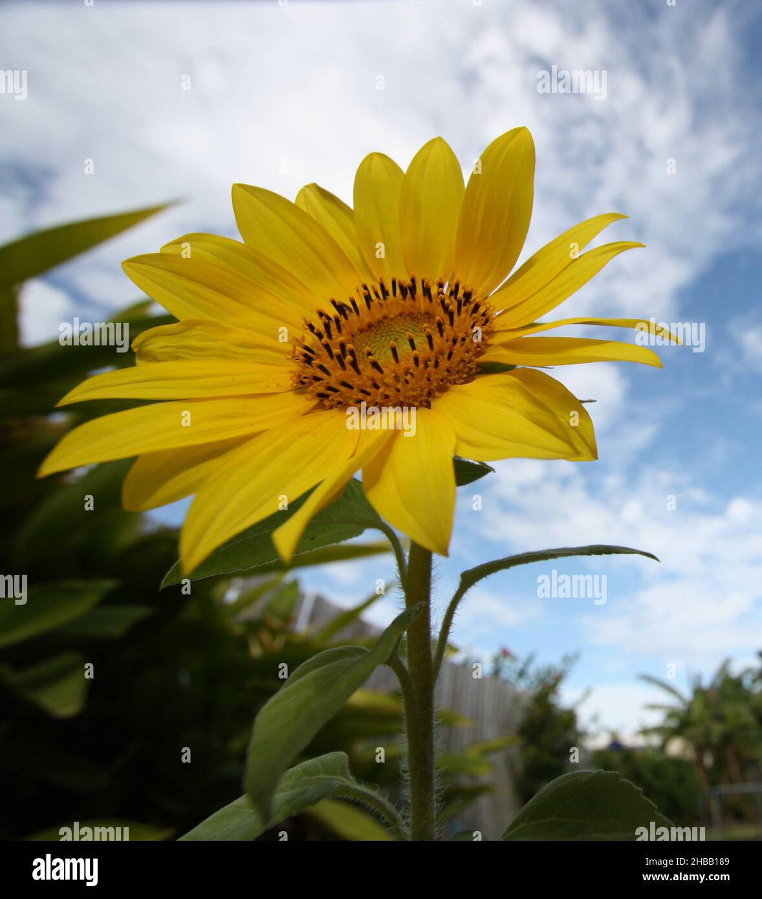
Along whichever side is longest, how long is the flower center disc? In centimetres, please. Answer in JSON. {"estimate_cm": 5.0}
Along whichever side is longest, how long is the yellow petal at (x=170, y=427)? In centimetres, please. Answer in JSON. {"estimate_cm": 5.8}
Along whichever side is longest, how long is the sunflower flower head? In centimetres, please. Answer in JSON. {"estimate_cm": 15.8}
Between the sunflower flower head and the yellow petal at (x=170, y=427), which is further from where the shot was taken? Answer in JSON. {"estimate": "sunflower flower head"}
